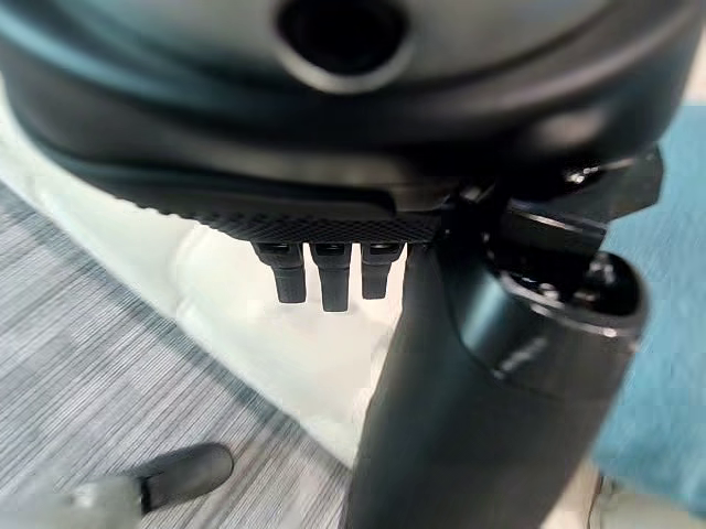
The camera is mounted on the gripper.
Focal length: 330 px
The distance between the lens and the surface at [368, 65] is 1.8 in.
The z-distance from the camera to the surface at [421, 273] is 3.1 in.
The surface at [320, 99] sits 1.9 in from the camera.
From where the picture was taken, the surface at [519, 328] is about 2.4 in away.
